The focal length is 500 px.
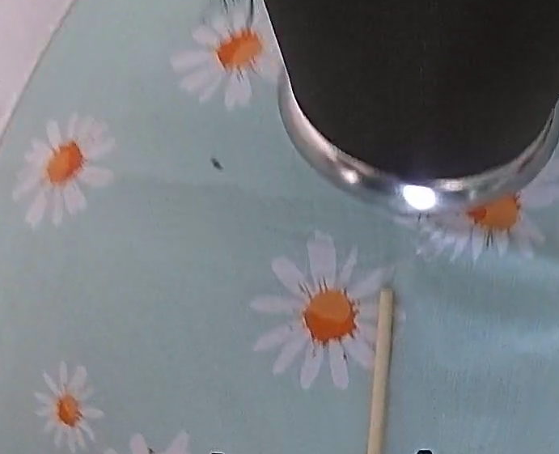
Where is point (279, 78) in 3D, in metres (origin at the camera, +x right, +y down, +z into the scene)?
(-0.001, -0.067, 0.217)

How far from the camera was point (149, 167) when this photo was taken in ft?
0.71

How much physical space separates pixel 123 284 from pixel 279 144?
0.09 metres

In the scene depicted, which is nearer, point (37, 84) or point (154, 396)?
point (154, 396)

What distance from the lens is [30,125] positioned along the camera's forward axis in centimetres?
24.4

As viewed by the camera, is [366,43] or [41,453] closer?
[366,43]

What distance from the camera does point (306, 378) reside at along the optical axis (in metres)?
0.17

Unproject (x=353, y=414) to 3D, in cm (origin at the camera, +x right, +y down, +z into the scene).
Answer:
(2.6, 6.5, 16.4)

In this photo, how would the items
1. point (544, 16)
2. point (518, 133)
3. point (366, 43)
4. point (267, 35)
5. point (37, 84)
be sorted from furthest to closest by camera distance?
point (37, 84), point (267, 35), point (518, 133), point (366, 43), point (544, 16)

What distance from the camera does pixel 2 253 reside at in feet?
0.73

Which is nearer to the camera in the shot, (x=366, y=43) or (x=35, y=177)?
(x=366, y=43)

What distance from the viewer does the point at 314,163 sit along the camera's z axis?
0.20 metres

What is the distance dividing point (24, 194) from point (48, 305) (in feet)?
0.20

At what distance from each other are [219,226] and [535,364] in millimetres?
132

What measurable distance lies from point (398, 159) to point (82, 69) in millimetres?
179

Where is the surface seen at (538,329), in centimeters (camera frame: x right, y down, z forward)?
(9.4, 3.4, 16.0)

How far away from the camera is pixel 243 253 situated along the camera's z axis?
19.2 centimetres

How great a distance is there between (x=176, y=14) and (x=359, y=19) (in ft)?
0.55

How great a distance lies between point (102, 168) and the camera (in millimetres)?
222

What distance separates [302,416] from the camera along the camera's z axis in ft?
0.55

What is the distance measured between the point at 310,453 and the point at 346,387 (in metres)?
0.03

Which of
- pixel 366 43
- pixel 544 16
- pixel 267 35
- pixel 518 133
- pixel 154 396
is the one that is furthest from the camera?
pixel 267 35

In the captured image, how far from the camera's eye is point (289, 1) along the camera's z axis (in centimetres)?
12.0
